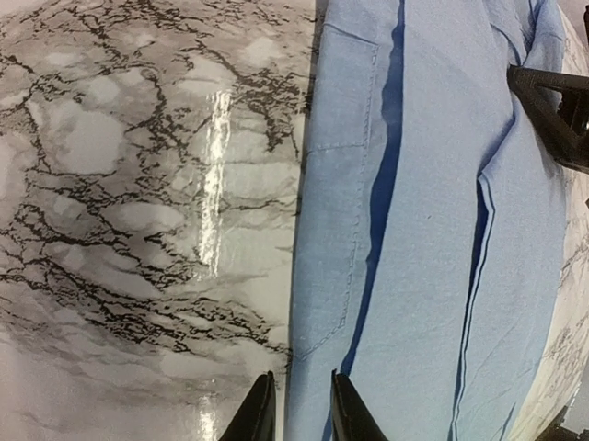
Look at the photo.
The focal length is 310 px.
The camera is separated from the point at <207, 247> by 4.0in.
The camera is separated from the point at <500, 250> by 7.3in.
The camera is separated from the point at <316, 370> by 4.8in.
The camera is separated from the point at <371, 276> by 5.2in.
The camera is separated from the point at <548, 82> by 5.9in.
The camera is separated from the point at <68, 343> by 3.2in.
